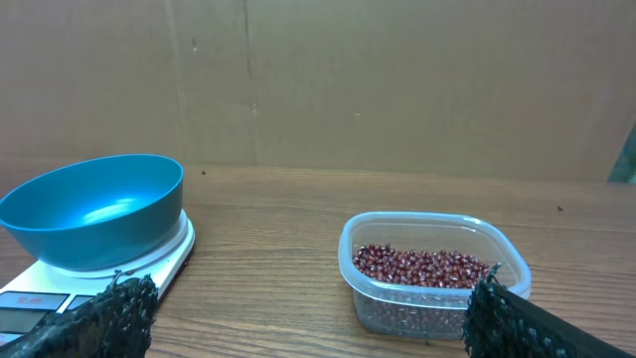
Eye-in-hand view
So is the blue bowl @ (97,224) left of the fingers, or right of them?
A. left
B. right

A.

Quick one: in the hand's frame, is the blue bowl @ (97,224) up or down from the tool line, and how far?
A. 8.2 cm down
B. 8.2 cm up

A.

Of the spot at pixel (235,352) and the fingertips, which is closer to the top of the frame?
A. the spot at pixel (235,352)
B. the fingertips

B.

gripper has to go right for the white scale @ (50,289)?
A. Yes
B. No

B.

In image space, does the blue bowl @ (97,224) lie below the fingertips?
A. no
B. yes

A.

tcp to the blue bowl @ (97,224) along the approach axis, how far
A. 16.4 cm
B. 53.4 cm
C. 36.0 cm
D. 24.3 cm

A.

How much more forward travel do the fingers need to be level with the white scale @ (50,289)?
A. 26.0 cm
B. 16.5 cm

B.

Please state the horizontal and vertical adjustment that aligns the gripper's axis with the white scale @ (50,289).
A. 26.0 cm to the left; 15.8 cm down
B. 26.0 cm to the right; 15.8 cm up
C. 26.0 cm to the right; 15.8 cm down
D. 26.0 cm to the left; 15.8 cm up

A.

